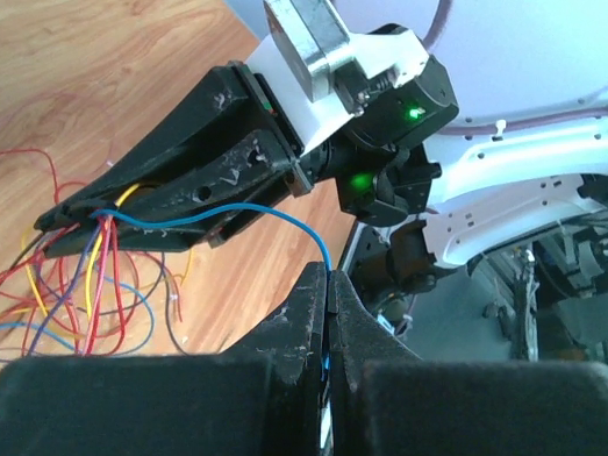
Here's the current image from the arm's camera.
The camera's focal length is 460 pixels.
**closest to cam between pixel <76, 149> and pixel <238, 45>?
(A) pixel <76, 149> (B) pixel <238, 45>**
(A) pixel <76, 149>

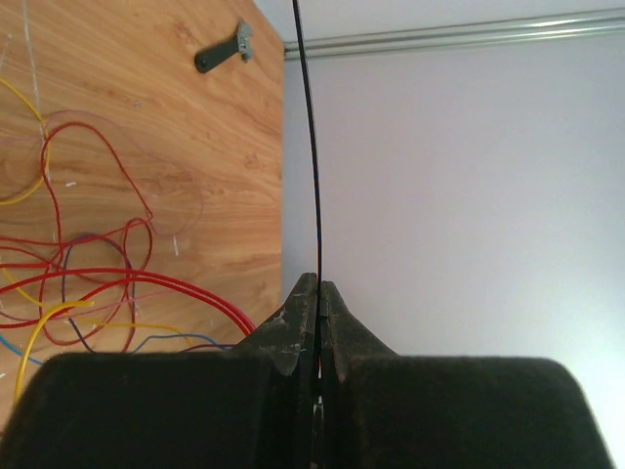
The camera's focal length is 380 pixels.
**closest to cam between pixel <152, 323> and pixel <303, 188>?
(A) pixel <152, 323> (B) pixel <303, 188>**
(A) pixel <152, 323>

